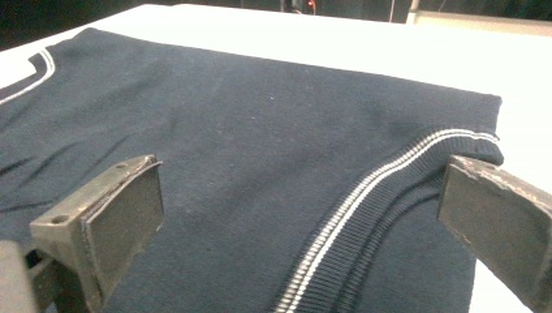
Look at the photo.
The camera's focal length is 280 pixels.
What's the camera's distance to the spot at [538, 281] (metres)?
0.063
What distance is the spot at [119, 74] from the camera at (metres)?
0.324
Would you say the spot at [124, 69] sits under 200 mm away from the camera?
no
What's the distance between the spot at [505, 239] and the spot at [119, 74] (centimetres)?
36.6
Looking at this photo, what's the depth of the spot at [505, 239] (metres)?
0.069
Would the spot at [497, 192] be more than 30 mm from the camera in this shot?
yes
